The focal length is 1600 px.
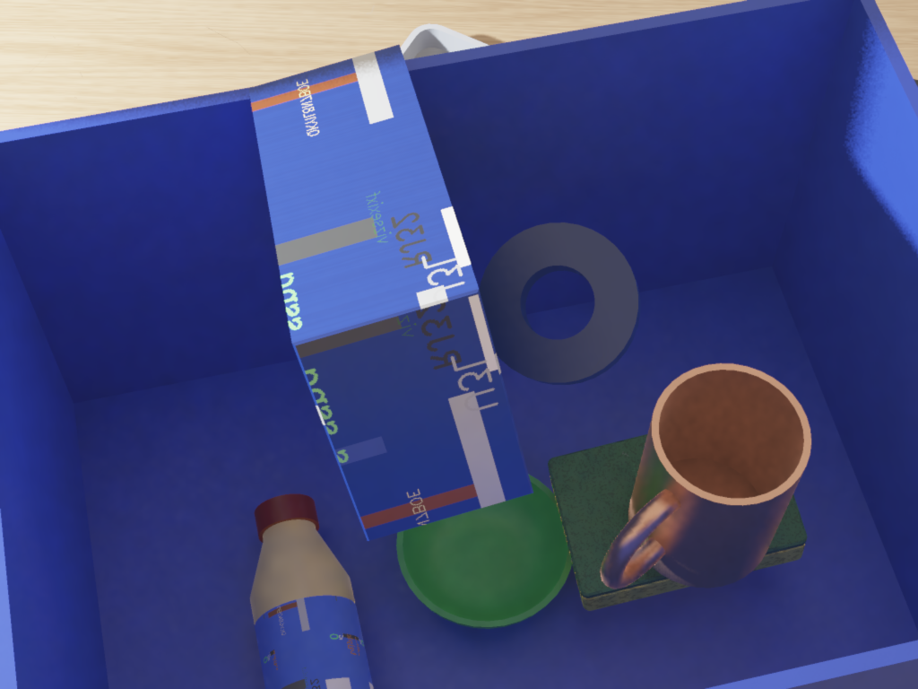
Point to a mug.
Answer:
[719,455]

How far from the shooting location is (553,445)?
32.74 inches

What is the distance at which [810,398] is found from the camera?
2.777 feet

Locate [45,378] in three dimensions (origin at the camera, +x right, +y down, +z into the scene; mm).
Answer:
(-196, 16, 755)

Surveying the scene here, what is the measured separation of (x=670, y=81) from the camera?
727 mm

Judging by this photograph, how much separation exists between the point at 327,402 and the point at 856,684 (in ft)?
0.69

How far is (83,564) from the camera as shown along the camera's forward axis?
761 millimetres

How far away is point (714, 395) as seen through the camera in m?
0.69

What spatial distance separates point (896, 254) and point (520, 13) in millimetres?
355

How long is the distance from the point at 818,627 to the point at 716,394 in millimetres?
160

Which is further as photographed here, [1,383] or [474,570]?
[474,570]

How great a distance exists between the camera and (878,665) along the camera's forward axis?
54.5cm

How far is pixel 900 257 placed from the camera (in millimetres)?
713

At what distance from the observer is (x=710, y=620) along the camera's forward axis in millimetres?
783

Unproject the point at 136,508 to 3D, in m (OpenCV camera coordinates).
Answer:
(-0.164, 0.083, 0.812)

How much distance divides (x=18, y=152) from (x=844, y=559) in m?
0.44

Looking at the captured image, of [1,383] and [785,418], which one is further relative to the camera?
[785,418]
